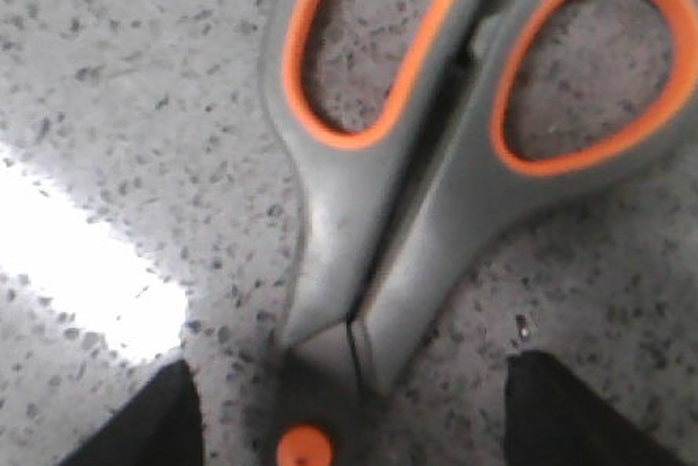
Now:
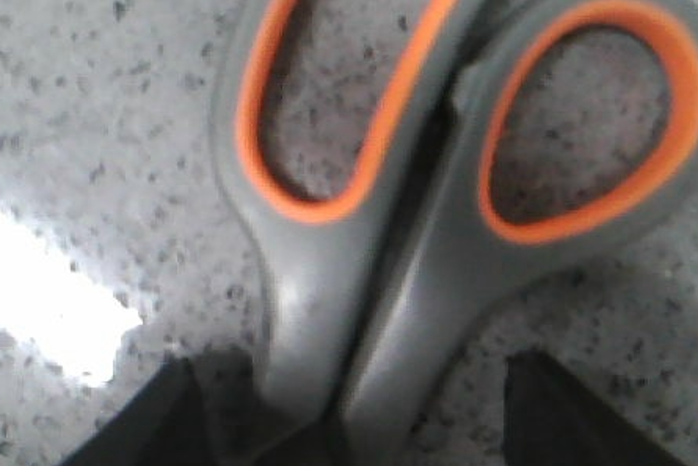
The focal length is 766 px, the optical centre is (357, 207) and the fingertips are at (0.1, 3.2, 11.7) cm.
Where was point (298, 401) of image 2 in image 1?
[326, 302]
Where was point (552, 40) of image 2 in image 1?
out of view
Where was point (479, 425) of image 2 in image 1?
[486, 342]
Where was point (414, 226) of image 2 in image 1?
[435, 156]
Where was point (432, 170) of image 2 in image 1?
[453, 109]
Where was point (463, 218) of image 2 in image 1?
[478, 149]
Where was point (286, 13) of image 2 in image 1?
out of view
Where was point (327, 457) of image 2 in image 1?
[348, 355]
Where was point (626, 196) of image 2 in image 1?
[628, 137]
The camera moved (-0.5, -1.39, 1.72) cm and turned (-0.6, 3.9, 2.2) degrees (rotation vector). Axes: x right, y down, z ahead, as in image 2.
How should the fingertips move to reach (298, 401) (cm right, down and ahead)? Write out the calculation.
Same point in image 1: (326, 302)
Lens distortion: small
Corrected for the turn = (326, 302) rotated by (0.6, -3.9, -2.2) degrees = (277, 296)
Shift in y = 296 - 401 = -105 px
Pixels from centre = 296 - 207 = 89 px
Depth = (focal length * move down - pixels from centre * move ahead) / shift = (766 * (-1.39) - 89 * 1.72) / (-105) = (-1064.74 - 153.08) / (-105) = -1217.82 / (-105) = 11.6 cm
Right of the camera = (x - centre x) * depth / focal length = (298 - 357) * 11.6 / 766 = -0.9 cm
Down from the camera = (y - centre y) * depth / focal length = (401 - 207) * 11.6 / 766 = 2.9 cm
From the fingertips = (right, down, depth) - fingertips = (-0.9, 2.9, 11.6) - (0.1, 3.2, 11.7) = (-1.0, -0.3, -0.1) cm
Between the fingers? yes
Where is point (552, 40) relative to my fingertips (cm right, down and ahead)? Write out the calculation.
Same point in image 1: out of view, so can't triangulate
Depth by eye ≈ 12.2 cm
Right of the camera = (x - centre x) * depth / focal length = (552 - 357) * 12.2 / 766 = 3.1 cm
Down from the camera = (y - centre y) * depth / focal length = (40 - 207) * 12.2 / 766 = -2.7 cm
From the fingertips = (right, down, depth) - fingertips = (3.1, -2.7, 12.2) - (0.1, 3.2, 11.7) = (3.0, -5.9, 0.5) cm
Between the fingers? no
